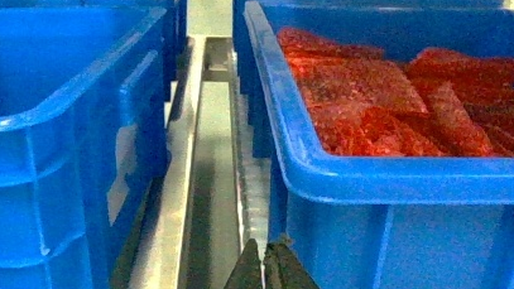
Horizontal and vertical move so the jaws point at the blue bin at (465, 265)? A rough figure will do. -> right 11 centimetres and down 10 centimetres
Distance the end effector must still advance to come level with the blue bin at (465, 265)? A rough figure will do. -> about 10 centimetres
